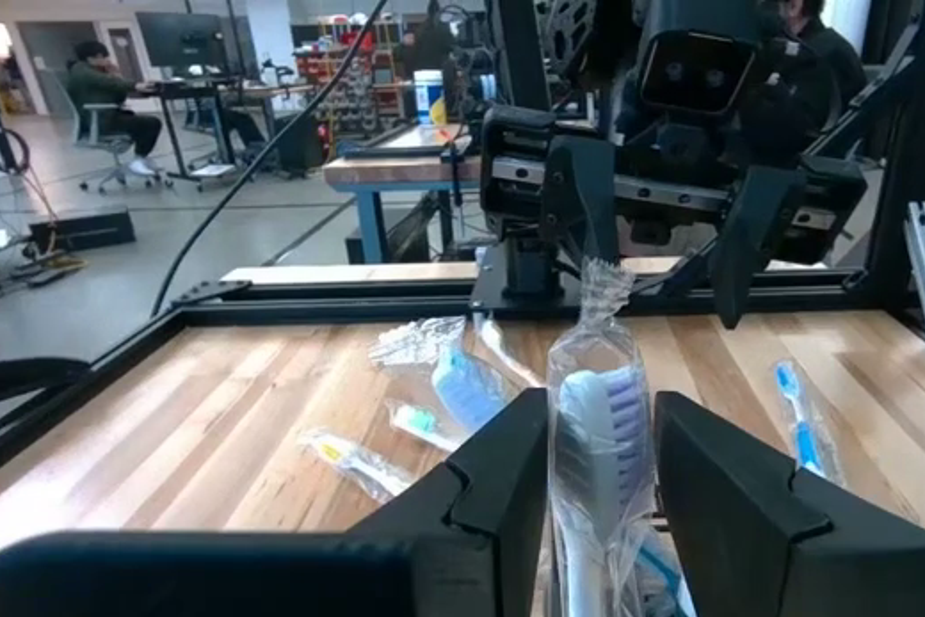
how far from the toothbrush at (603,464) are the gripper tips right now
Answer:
~8 millimetres.
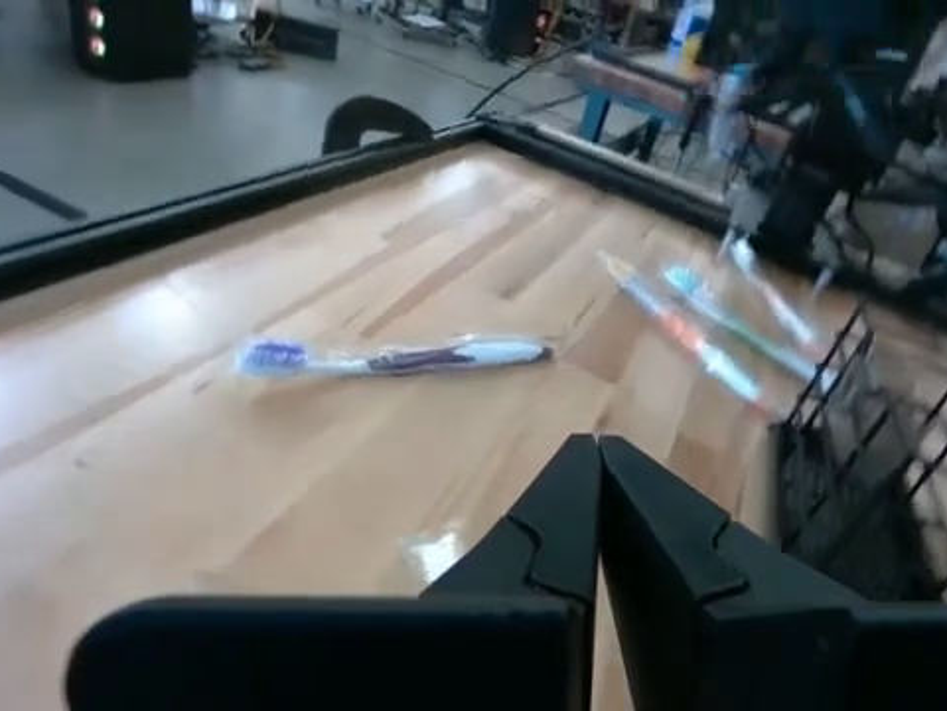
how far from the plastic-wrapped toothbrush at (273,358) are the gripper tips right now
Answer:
~241 millimetres.
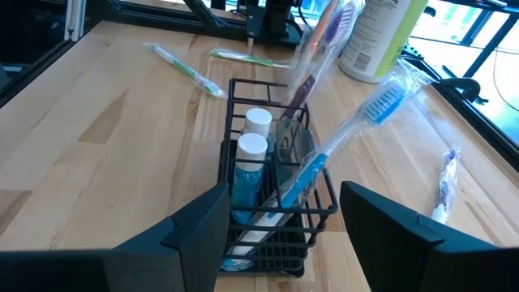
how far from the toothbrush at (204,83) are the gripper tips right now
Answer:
~353 millimetres.
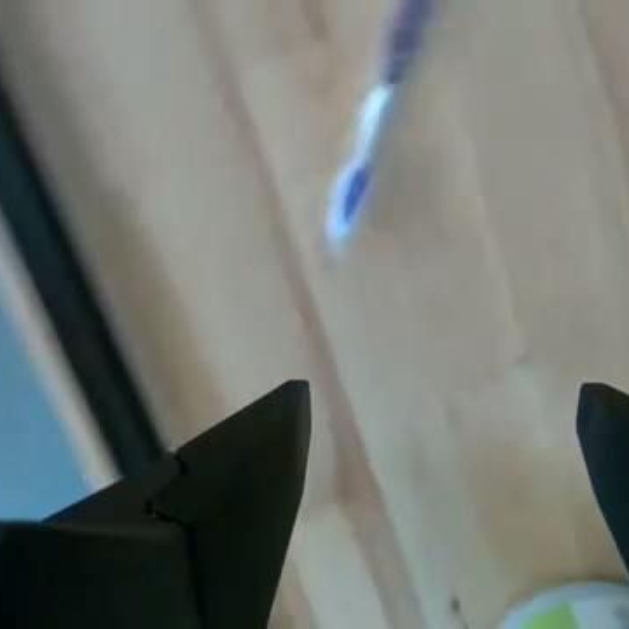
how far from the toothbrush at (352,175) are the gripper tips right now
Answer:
~161 millimetres.
